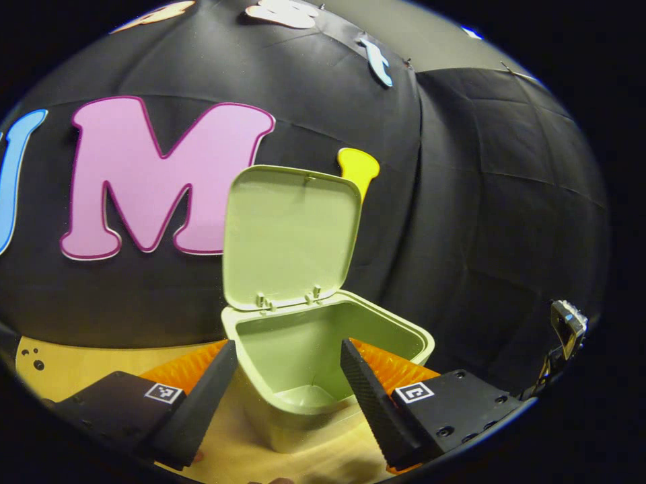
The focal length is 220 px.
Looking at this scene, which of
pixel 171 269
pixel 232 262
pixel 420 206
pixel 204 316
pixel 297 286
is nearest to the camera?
pixel 232 262

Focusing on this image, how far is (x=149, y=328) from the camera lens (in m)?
0.292

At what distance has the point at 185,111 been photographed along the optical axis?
0.702ft

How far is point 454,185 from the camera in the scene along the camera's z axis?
55.0 cm

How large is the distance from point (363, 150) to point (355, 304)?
0.396 metres

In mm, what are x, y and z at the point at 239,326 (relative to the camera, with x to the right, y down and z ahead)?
(-89, 106, 207)

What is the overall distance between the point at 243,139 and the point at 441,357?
0.874 metres

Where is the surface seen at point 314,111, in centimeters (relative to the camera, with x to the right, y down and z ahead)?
(-0.3, -29.1, 35.4)

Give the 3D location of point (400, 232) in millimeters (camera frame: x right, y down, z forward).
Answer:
(252, -34, 670)

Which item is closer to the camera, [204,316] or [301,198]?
[301,198]

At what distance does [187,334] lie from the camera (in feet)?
1.185

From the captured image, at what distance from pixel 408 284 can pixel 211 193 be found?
0.621 m

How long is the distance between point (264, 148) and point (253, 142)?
0.077 feet

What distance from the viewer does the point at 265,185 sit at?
0.207 meters

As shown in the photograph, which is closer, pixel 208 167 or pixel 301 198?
pixel 301 198

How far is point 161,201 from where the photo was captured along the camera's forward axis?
244 mm

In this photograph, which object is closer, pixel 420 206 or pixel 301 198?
pixel 301 198

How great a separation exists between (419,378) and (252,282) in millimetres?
195

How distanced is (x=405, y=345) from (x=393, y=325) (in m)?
0.036

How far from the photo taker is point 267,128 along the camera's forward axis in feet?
1.017

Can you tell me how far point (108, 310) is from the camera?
221 millimetres

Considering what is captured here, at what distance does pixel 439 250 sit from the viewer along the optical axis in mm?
588

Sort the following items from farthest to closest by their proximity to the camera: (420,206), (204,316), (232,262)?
(420,206) → (204,316) → (232,262)
